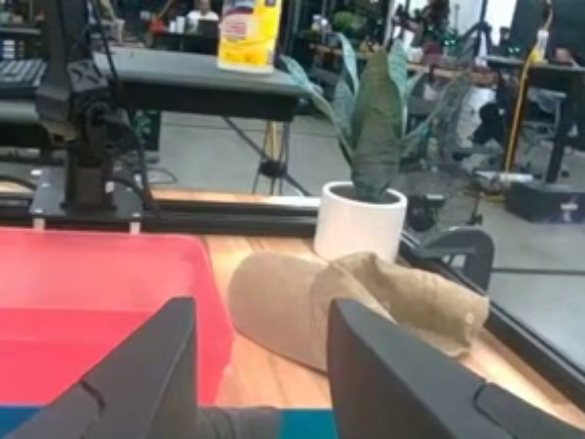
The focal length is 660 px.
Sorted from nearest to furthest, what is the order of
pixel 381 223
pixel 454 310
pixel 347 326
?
pixel 347 326
pixel 454 310
pixel 381 223

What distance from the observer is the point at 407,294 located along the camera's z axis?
579 mm

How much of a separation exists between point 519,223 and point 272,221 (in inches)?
138.97

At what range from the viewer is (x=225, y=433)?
281 millimetres

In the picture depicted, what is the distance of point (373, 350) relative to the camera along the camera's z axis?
3.42 inches

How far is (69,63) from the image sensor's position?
67.5cm

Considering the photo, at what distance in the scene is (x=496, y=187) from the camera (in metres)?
4.187

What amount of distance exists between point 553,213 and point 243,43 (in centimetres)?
337.9

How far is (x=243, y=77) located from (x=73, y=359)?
0.805m

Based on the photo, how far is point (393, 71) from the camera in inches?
26.42

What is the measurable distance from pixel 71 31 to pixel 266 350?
39.1cm

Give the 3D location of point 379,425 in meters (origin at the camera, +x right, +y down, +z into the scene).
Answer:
(0.011, 0.026, 0.086)

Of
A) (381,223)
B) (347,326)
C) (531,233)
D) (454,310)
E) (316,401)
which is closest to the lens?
(347,326)

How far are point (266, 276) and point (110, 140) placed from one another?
272 mm

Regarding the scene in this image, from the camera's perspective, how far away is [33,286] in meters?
0.518

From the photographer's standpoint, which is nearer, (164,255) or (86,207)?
(164,255)

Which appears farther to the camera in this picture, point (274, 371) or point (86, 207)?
point (86, 207)

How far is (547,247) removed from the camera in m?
3.725

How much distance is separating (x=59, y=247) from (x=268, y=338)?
0.609 ft

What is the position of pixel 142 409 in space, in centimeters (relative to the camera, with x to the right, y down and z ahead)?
(-1.5, 1.9, 6.5)

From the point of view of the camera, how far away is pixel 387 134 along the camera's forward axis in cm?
68.9

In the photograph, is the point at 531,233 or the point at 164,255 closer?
the point at 164,255

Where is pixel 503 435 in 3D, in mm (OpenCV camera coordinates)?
(20, 21, 67)
